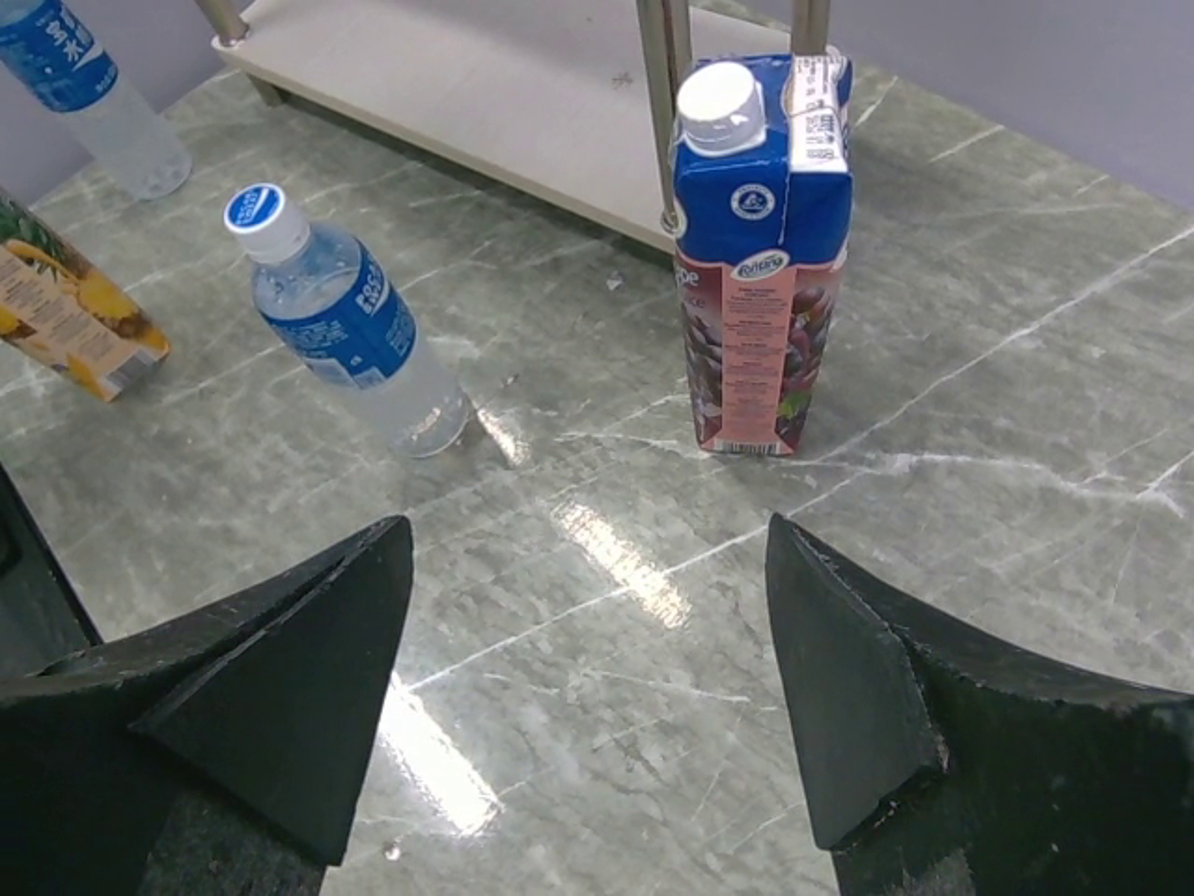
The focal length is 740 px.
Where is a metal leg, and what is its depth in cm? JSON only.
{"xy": [665, 28], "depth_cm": 34.3}
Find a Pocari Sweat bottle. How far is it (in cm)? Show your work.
Position in the image: (325, 294)
Edges: (299, 355), (388, 281)
Span in the image = sqrt((388 - 299)^2 + (355 - 281)^2) = 116 px
Real span ≈ 5.9 cm
Distance from the camera = focal length * real span / span in the image = 740 * 5.9 / 116 = 37.6 cm
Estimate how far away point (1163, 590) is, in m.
0.390
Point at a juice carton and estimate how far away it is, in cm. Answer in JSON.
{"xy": [765, 185], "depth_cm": 26.6}
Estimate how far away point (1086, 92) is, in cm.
48.7
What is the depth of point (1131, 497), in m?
0.413
